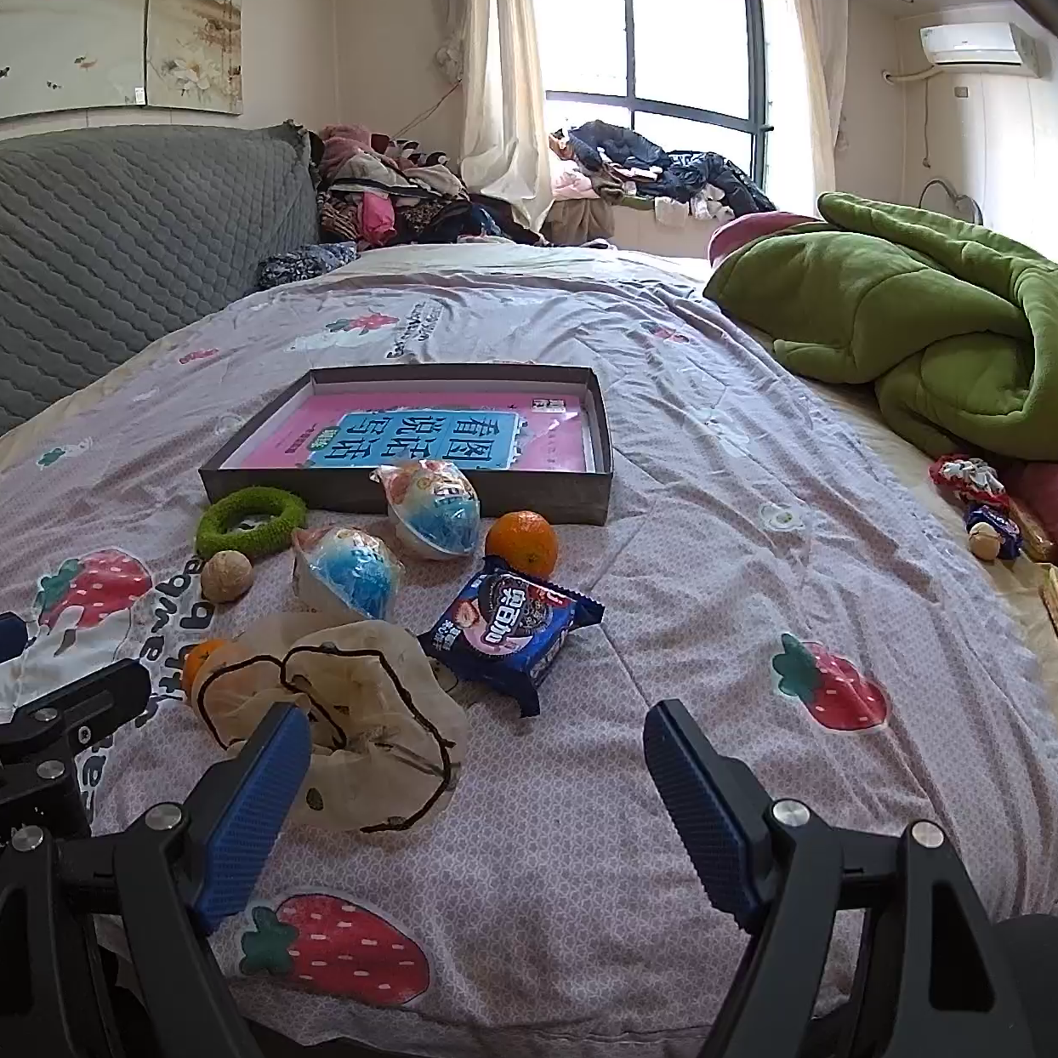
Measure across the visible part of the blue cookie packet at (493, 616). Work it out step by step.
True size ≈ 5.4 cm
Endpoints: (459, 593), (554, 658)
Size in pixels = √((554 - 459)² + (658 - 593)²) = 115 px
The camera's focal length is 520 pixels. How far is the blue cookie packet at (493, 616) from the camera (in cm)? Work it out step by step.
Depth = focal length · true size / size in pixels = 520 · 5.4 / 115 = 24.4 cm
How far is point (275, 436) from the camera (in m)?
0.455
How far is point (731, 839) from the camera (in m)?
0.068
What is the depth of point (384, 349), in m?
0.632
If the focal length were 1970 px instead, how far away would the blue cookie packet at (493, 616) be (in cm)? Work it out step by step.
Depth = focal length · true size / size in pixels = 1970 · 5.4 / 115 = 92.5 cm
